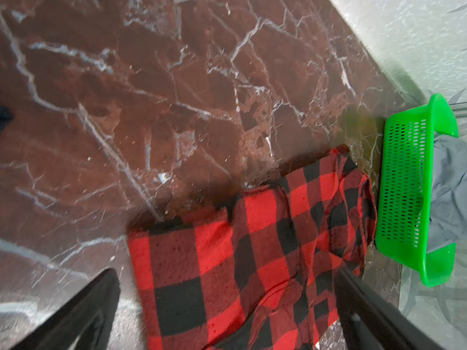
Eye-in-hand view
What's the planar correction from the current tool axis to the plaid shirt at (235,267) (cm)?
Go 1.1 cm to the right and 10.3 cm down.
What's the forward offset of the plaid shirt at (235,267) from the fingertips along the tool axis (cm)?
About 8.8 cm along the axis.
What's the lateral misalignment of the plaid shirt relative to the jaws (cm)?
Around 1.1 cm to the right.
